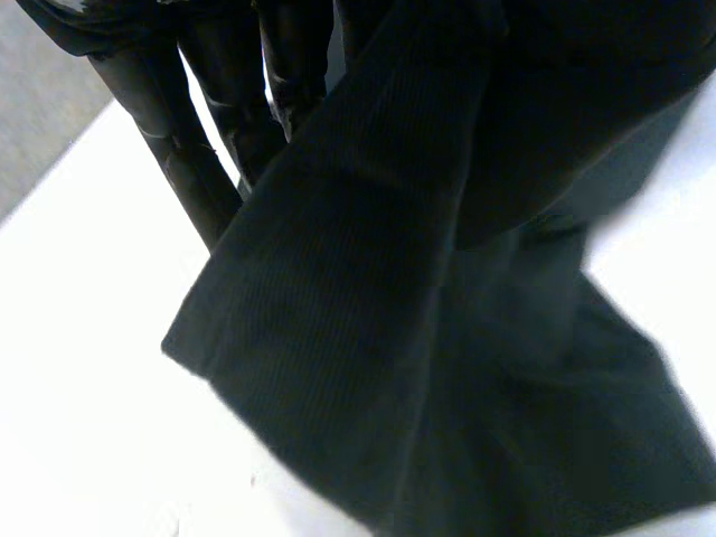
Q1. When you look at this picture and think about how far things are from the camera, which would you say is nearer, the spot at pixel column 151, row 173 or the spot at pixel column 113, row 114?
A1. The spot at pixel column 151, row 173, it seems.

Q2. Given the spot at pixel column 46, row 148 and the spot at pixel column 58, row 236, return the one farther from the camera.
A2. The spot at pixel column 46, row 148 lies farther out.

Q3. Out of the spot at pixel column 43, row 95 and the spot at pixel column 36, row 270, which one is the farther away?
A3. The spot at pixel column 43, row 95 is deeper.

